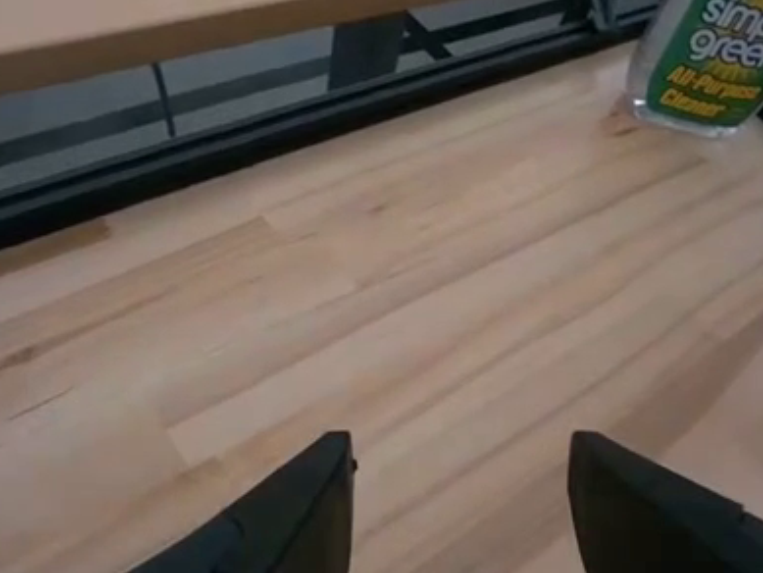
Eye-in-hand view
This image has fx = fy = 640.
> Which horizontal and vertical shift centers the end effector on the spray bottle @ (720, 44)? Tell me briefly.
200 mm right and 110 mm up.
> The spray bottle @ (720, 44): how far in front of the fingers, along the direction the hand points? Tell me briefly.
Approx. 388 mm.
